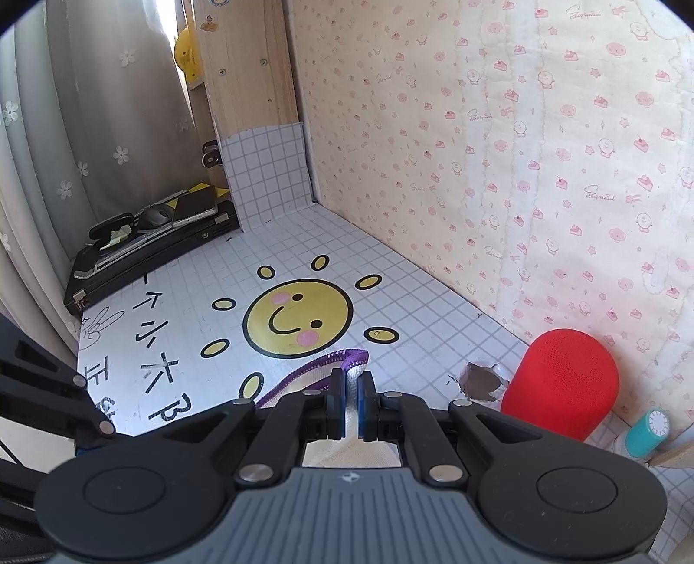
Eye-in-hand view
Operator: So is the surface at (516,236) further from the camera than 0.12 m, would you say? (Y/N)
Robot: Y
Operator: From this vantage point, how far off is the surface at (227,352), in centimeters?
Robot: 31.0
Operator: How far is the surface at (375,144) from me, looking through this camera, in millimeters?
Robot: 339
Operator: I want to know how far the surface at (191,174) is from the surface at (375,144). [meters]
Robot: 0.439
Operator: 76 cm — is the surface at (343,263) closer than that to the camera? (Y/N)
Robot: Y
